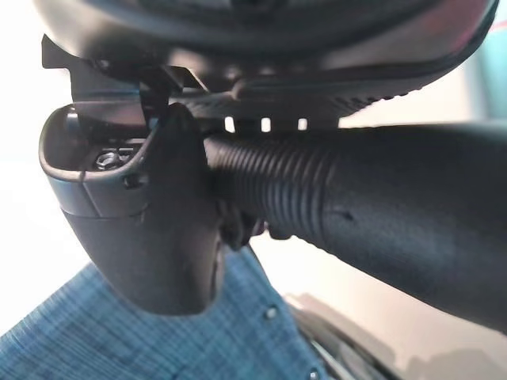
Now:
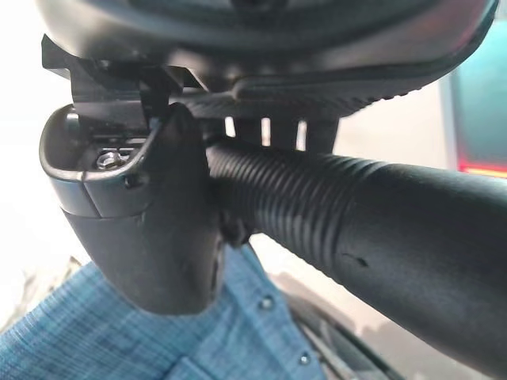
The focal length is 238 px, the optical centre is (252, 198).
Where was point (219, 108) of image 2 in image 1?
on the gripper
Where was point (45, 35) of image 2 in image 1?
on the gripper
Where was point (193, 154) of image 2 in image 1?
on the gripper
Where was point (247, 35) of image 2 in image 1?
on the gripper
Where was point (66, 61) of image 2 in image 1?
on the gripper
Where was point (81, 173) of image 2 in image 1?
on the gripper
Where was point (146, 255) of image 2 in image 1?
on the gripper
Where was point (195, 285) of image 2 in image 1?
on the gripper
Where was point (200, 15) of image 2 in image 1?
on the gripper
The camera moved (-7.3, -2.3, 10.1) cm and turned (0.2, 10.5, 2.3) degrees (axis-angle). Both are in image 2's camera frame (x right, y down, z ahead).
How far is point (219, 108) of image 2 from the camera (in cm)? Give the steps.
Match in image 1: it moves with the camera, so can't triangulate
Estimated depth ≈ 7.5 cm
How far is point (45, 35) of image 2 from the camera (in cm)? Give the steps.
Match in image 1: it moves with the camera, so can't triangulate
Estimated depth ≈ 5.2 cm
